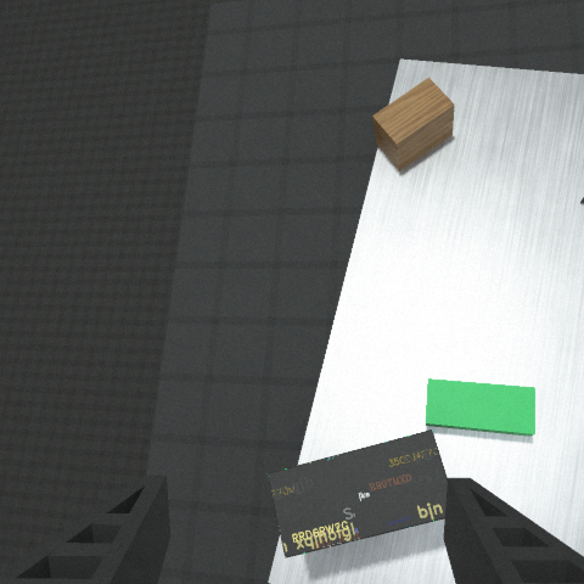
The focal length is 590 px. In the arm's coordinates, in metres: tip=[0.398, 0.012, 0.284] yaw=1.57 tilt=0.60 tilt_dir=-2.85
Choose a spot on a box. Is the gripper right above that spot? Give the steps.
Box: pixel (359, 494)
Spot straight below the gripper: (378, 489)
Gap right in the picture ≈ -0.011 m
Gap up in the picture ≈ -0.003 m
Picture right, in the arm's axes = (cos(yaw), sin(yaw)) = (cos(1.57), sin(1.57)) = (0.001, 1.000)
Picture up, in the arm's axes = (-sin(yaw), cos(yaw)) = (-1.000, 0.001)
Move = gap right × picture right + gap up × picture up = -0.011 × (0.001, 1.000) + (-0.003) × (-1.000, 0.001) = (0.003, -0.011) m
New position = tip + move = (0.398, 0.012) + (0.003, -0.011) = (0.401, 0.001) m
Length of the move = √(0.003² + (-0.011)²) = 0.011 m
Lined up (within 0.02 m)? 0.011 < 0.02, so yes
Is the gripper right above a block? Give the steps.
Block: pixel (481, 406)
Spot straight below the gripper: (378, 489)
Gap right in the picture ≈ 0.062 m
Gap up in the picture ≈ 0.049 m
Picture right, in the arm's axes = (cos(yaw), sin(yaw)) = (cos(1.57), sin(1.57)) = (0.001, 1.000)
Picture up, in the arm's axes = (-sin(yaw), cos(yaw)) = (-1.000, 0.001)
Move = gap right × picture right + gap up × picture up = 0.062 × (0.001, 1.000) + 0.049 × (-1.000, 0.001) = (-0.049, 0.062) m
New position = tip + move = (0.398, 0.012) + (-0.049, 0.062) = (0.349, 0.074) m
Length of the move = √((-0.049)² + 0.062²) = 0.079 m
Lined up (within 0.02 m)? 0.079 ≥ 0.02, so no
